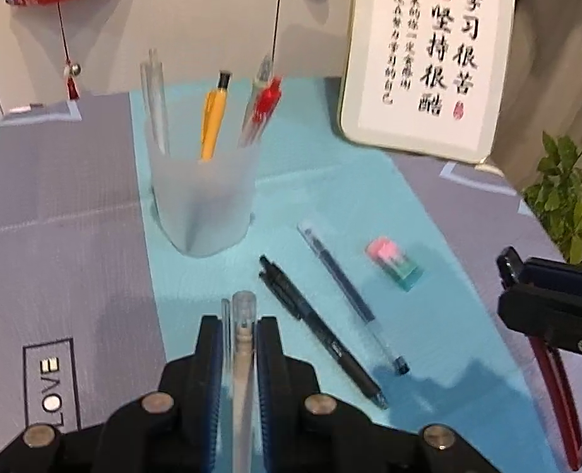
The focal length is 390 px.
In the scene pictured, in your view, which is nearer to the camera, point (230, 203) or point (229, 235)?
point (230, 203)

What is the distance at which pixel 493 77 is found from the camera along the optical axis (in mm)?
369

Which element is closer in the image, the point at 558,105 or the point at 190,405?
the point at 190,405

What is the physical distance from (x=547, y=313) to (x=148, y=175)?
1.047ft

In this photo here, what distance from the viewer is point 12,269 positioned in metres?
0.243

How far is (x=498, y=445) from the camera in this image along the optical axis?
219 millimetres

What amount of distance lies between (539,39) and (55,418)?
41.80 inches

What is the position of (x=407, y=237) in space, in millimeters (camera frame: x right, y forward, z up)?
(102, 329, -1)

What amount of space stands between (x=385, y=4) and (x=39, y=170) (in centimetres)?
38.2

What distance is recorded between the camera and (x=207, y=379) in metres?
0.087

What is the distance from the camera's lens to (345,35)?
25.70 inches

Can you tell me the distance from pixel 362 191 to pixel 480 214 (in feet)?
0.429

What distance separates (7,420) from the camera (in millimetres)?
176

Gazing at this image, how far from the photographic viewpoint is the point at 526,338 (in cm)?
27.8

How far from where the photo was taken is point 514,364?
261mm

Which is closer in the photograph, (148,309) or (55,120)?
(148,309)

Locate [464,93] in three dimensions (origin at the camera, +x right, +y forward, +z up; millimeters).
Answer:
(196, 377, 155)

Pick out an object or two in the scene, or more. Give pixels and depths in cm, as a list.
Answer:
- framed calligraphy board (428, 47): 35.5 cm
- blue pen (352, 299): 28.0 cm
- frosted pen cup (202, 198): 24.0 cm
- red-trimmed pen (261, 107): 20.7 cm
- table mat (40, 236): 26.7 cm
- pink-and-green eraser (394, 265): 29.5 cm
